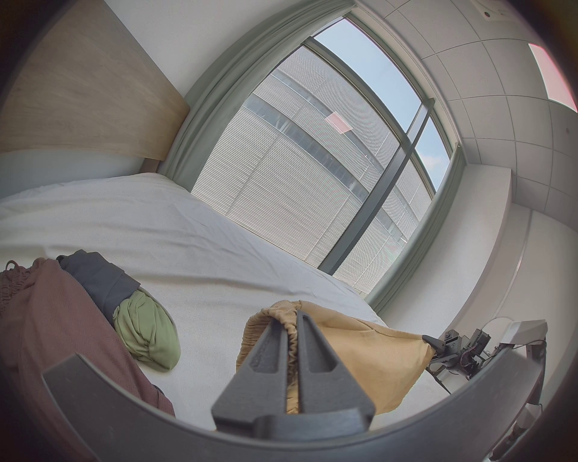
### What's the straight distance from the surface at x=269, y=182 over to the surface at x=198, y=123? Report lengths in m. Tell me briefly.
Measured point to point, the surface at x=269, y=182 and the surface at x=198, y=123 are 0.641 m apart.

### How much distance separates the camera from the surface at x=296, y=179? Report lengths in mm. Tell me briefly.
The surface at x=296, y=179 sits 1205 mm from the camera.

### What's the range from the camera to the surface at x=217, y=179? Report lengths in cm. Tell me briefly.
The camera is separated from the surface at x=217, y=179 by 104.0 cm.

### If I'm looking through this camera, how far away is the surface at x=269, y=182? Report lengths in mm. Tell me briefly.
The camera sees the surface at x=269, y=182 at a depth of 1154 mm.

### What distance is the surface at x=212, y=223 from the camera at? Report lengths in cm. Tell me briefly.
In camera coordinates, the surface at x=212, y=223 has a depth of 75.4 cm.

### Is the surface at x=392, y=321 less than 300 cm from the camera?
Yes

